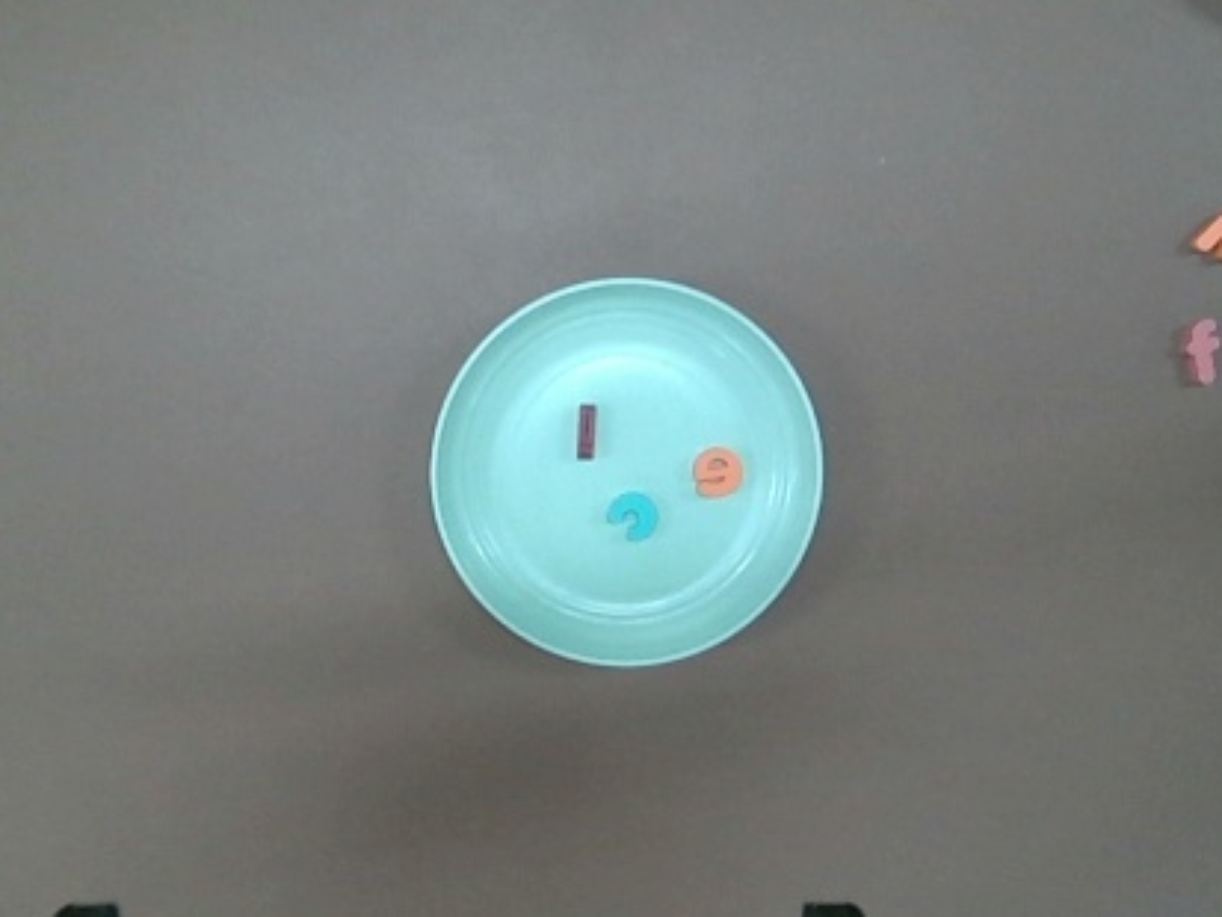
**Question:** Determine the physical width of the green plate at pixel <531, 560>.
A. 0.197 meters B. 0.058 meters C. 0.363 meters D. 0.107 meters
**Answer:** A. 0.197 meters

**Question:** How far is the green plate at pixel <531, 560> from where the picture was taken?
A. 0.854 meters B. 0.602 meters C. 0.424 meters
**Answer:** B. 0.602 meters

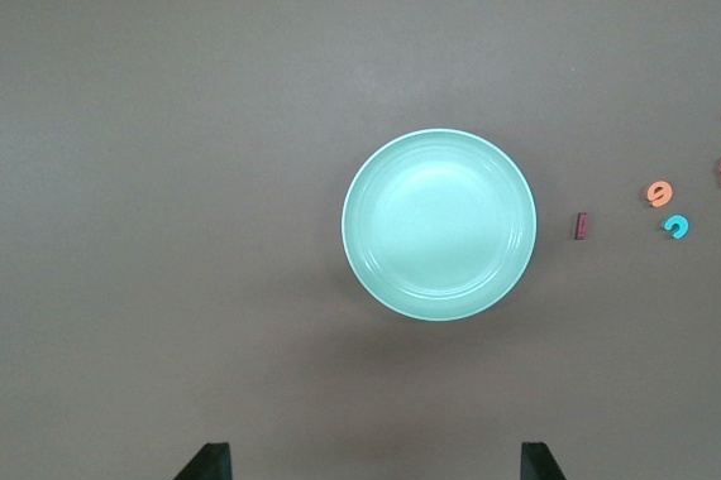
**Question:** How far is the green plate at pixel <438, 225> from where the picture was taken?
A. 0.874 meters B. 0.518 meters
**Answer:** B. 0.518 meters

